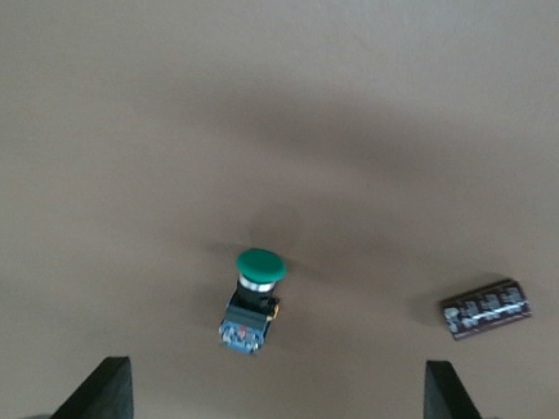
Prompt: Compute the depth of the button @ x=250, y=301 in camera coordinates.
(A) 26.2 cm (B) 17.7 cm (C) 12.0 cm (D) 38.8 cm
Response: D

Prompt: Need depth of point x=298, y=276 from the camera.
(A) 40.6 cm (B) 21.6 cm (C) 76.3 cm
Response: A

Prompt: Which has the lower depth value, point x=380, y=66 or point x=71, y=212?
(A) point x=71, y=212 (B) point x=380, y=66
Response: B

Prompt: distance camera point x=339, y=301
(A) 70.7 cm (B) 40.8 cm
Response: B

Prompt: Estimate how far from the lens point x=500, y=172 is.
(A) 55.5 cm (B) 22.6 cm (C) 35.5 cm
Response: C

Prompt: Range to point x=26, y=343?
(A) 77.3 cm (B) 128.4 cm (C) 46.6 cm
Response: C

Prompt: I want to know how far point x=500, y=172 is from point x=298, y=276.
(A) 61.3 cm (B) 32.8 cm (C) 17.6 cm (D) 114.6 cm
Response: C

